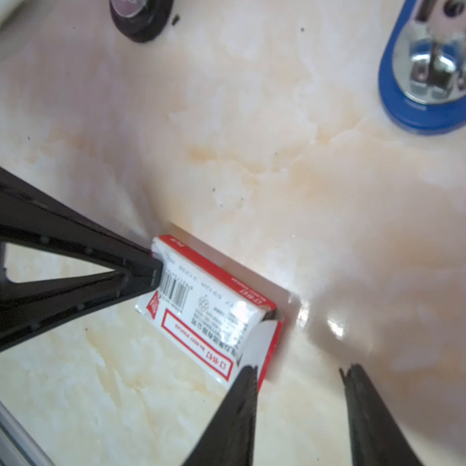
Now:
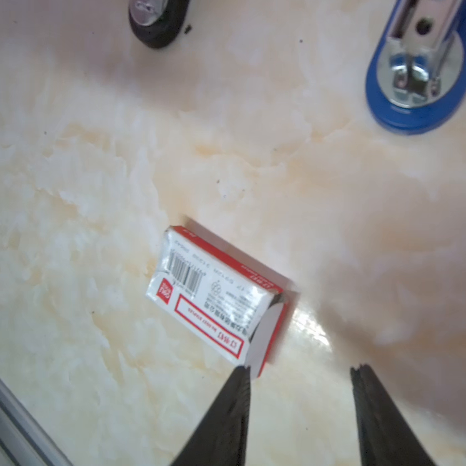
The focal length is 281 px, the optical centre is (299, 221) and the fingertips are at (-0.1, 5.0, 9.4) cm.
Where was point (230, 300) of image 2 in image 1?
[218, 317]
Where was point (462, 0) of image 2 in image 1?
out of view
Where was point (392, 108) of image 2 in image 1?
[410, 105]
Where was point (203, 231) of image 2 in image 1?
[198, 243]
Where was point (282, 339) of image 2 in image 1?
[284, 360]
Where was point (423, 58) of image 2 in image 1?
[453, 45]
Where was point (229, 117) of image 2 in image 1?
[224, 118]
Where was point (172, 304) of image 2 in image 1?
[158, 319]
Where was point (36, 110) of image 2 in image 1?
[18, 112]
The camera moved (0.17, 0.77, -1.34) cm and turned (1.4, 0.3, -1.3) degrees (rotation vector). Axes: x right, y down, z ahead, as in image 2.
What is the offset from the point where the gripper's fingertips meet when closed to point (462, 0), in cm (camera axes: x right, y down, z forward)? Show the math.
In image 1: out of view, so can't triangulate
Estimated depth ≈ 8.3 cm
Right of the camera ≈ 4.8 cm
Down from the camera ≈ -6.2 cm
From the fingertips = (right, down, depth) − fingertips = (4.8, -6.2, 8.3) − (-0.1, 5.0, 9.4) = (4.9, -11.2, -1.1) cm
Is that point where the fingertips would close? no
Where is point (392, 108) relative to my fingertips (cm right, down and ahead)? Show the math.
In image 1: (410, 105)
Lens distortion: small
With the camera's turn undone = (410, 105) rotated by (-1.4, -0.3, 1.3) degrees = (410, 116)
Parallax in x = 410 − 392 = 18 px
Pixels from centre = 410 − 299 = 111 px
Depth = (focal length × move right − pixels from centre × move ahead) ÷ parallax = (281 × 0.17 − 111 × (-1.34)) ÷ 18 = (47.77 − (-148.74)) ÷ 18 = 196.51 ÷ 18 = 10.9 cm
Right of the camera ≈ 3.6 cm
Down from the camera ≈ -4.1 cm
From the fingertips = (right, down, depth) − fingertips = (3.6, -4.1, 10.9) − (-0.1, 5.0, 9.4) = (3.7, -9.1, 1.5) cm
Is that point where the fingertips would close? no
